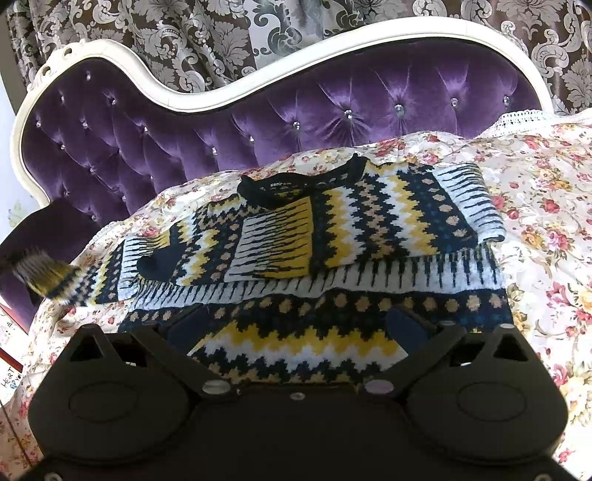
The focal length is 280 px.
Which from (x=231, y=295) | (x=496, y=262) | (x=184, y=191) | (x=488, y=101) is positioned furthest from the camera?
(x=184, y=191)

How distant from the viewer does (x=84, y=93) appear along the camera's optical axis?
0.43 m

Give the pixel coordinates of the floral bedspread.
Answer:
(547,221)

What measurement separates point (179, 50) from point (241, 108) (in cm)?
19.8

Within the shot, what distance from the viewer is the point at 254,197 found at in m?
0.35

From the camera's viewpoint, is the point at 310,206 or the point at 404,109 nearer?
the point at 310,206

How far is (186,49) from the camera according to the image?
419 millimetres

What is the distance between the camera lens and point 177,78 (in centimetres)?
46.7

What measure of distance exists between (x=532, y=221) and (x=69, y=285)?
2.265ft

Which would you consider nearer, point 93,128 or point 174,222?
point 174,222

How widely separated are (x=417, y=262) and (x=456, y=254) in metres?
0.03

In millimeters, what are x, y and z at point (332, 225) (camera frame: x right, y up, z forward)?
(30, 16, 250)

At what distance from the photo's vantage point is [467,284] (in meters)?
0.16

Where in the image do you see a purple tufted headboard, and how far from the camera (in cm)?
(184,123), 49.7 cm

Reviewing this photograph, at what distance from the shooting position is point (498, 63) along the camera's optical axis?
0.905 ft

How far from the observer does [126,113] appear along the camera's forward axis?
0.48 meters

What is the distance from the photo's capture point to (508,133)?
1.021ft

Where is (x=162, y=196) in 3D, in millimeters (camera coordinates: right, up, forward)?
(-283, 97, 514)

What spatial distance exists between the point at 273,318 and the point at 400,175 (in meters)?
0.21
